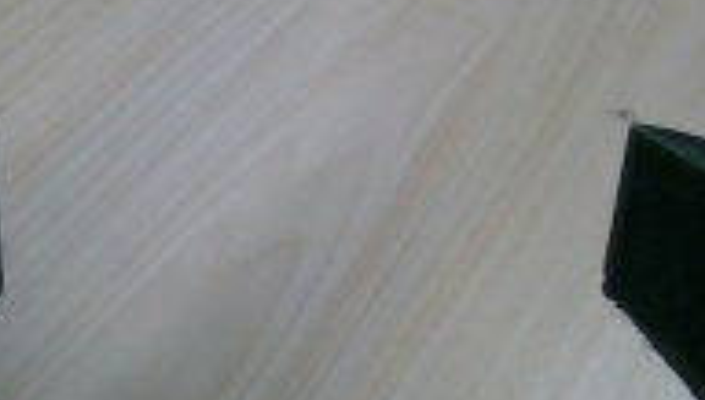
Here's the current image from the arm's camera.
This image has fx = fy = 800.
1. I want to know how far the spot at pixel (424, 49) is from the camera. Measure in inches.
11.4 in
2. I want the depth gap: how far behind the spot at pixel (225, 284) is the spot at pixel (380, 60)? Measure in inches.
1.8 in
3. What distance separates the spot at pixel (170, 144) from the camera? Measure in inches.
10.1 in
